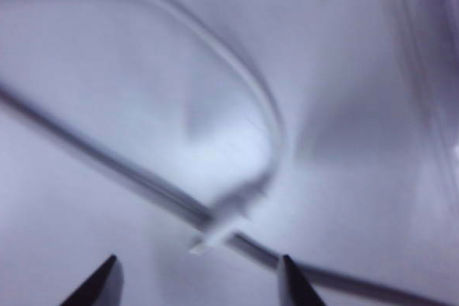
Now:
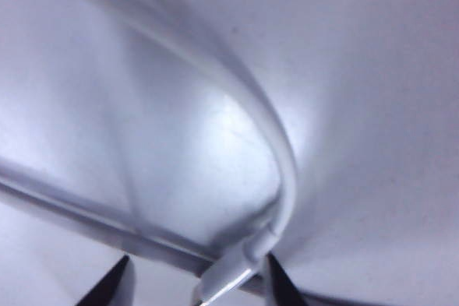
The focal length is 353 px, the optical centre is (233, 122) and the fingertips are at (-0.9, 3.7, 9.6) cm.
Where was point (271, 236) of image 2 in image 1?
[262, 197]
